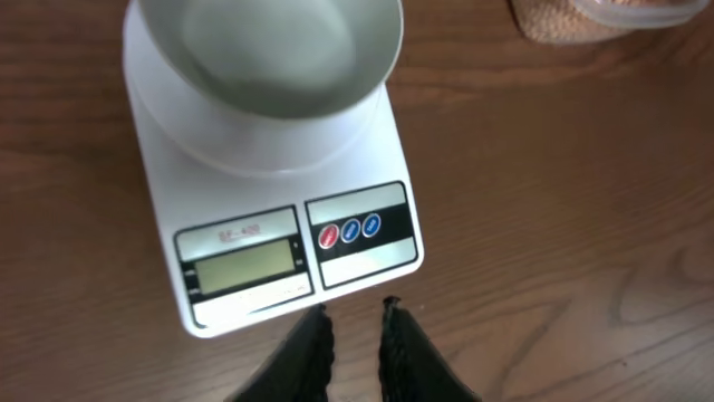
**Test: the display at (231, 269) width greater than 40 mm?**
no

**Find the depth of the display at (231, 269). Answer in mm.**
roughly 203 mm

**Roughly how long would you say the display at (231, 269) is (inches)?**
roughly 2 in

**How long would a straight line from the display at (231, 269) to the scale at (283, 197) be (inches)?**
roughly 2 in

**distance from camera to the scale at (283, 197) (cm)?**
roughly 21 cm

